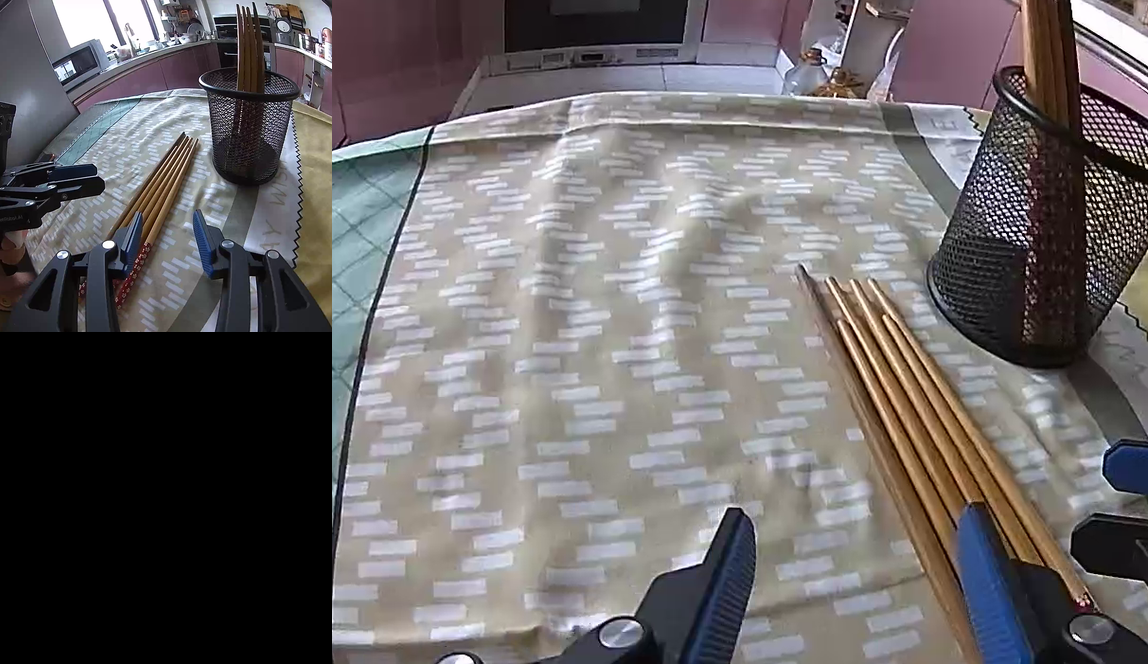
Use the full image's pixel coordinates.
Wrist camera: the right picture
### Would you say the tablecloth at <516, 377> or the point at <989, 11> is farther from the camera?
the point at <989, 11>

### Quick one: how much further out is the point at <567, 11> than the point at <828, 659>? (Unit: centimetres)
around 188.7 centimeters

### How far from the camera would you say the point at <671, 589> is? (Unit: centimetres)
around 9.1 centimeters

